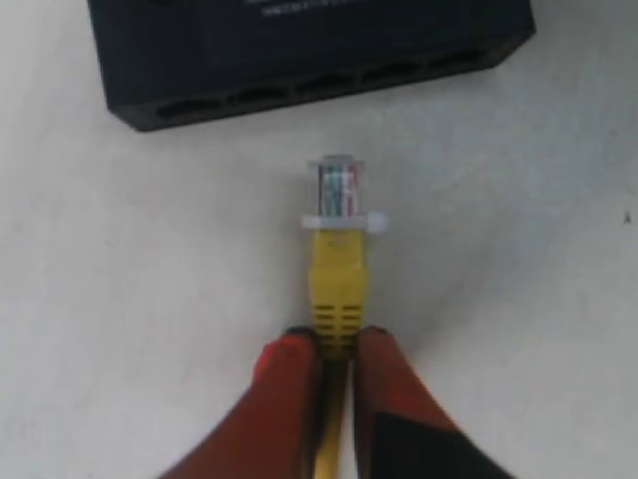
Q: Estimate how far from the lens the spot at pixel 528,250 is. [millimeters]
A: 130 mm
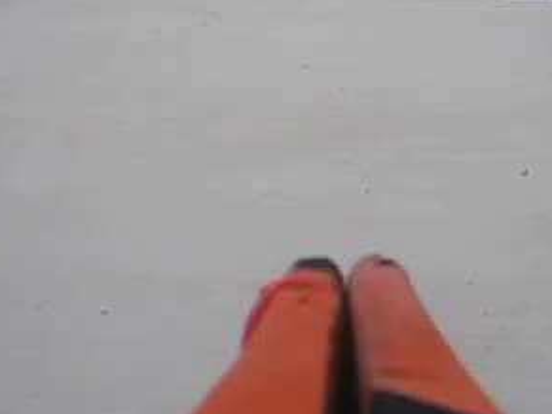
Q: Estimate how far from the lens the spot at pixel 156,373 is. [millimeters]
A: 378 mm
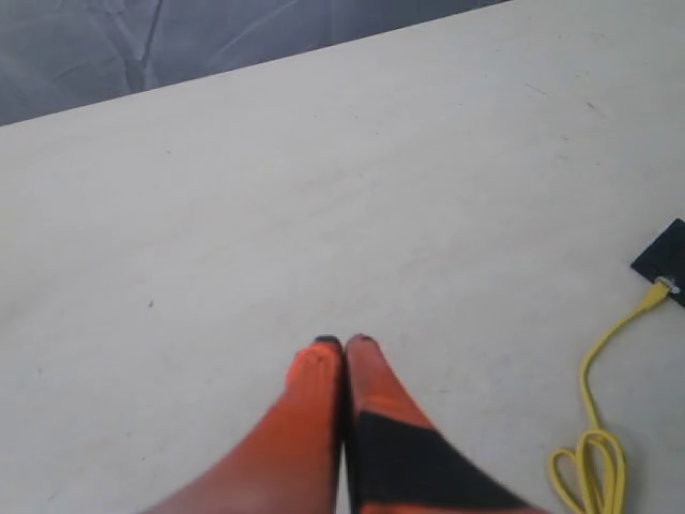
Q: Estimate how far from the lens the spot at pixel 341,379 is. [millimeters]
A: 97 mm
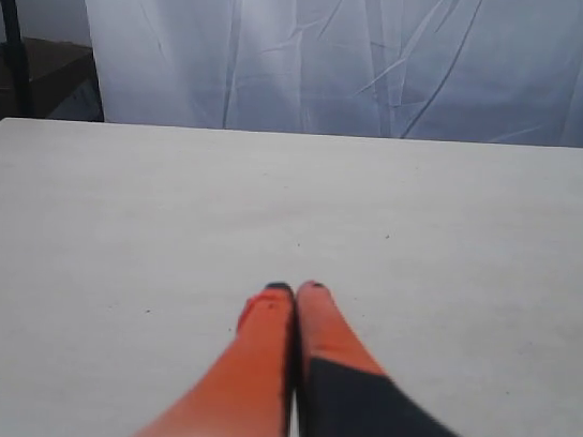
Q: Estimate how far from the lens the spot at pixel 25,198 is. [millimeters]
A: 525 mm
